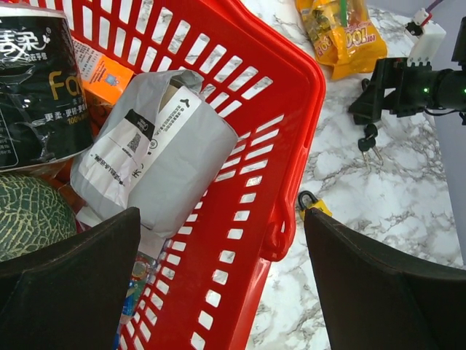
Reading the picture like a line of English text, which of the dark packet located at column 36, row 80 or the grey parcel located at column 157, row 146 would you reach last?
A: the grey parcel B: the dark packet
-> A
Suppose the picture is spun 180°: on which side of the grey parcel located at column 157, row 146 does the dark packet located at column 36, row 80 land, left or right?
A: left B: right
-> B
Is the melon located at column 29, row 219 lost if only the right half of the frame is kept?
A: no B: yes
-> B
